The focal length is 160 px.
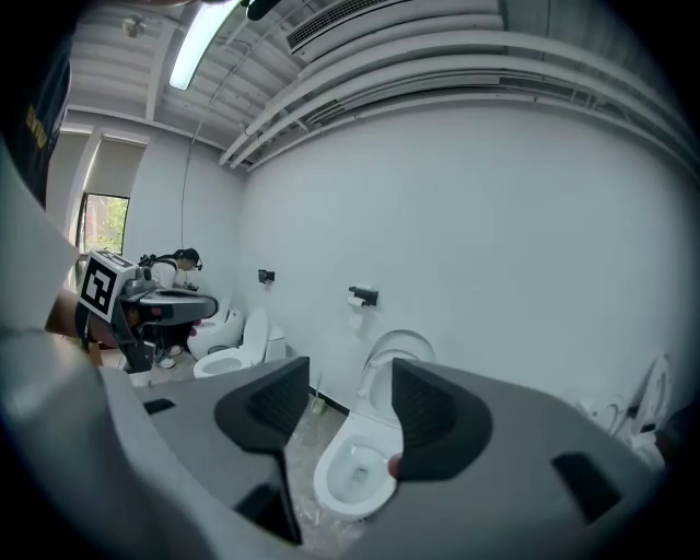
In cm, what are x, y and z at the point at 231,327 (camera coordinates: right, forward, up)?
(-128.1, 153.3, -56.5)

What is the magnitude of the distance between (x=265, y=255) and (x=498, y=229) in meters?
2.021

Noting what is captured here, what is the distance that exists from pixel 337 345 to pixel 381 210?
1.013 metres

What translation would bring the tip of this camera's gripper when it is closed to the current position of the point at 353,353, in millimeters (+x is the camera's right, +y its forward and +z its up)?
(42, 1011, -508)

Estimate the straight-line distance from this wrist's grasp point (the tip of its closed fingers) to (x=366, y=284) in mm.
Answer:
920

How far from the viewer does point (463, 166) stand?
0.744 meters

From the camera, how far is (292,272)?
4.810ft

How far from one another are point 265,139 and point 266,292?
1.688 meters

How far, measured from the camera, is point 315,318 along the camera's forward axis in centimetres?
131.1

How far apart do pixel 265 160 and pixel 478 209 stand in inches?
92.76

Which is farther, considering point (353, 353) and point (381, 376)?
point (353, 353)

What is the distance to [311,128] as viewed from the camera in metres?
1.270

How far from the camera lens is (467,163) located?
72.8 centimetres

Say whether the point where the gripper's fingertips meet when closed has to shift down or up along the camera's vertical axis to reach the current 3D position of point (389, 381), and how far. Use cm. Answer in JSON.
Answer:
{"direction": "down", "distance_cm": 49.1}

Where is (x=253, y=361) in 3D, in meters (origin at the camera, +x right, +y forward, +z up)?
(-0.753, 1.107, -0.676)

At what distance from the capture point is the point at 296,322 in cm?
143.4

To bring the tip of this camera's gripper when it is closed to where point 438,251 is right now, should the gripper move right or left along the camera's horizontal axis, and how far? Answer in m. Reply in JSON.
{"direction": "right", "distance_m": 0.499}

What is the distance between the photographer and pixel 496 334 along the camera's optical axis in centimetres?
66.2

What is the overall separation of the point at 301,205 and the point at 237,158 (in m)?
1.411

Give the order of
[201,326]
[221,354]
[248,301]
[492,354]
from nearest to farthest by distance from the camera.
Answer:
1. [492,354]
2. [221,354]
3. [201,326]
4. [248,301]

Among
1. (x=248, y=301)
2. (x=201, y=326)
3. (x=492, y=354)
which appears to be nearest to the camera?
(x=492, y=354)

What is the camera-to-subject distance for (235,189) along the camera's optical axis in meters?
2.098

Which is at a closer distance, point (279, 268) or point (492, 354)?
point (492, 354)

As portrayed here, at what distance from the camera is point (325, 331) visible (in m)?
1.256

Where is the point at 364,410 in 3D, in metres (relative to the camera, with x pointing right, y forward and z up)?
(0.086, 0.743, -0.729)

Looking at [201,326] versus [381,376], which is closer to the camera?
[381,376]

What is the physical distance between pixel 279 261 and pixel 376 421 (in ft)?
4.994
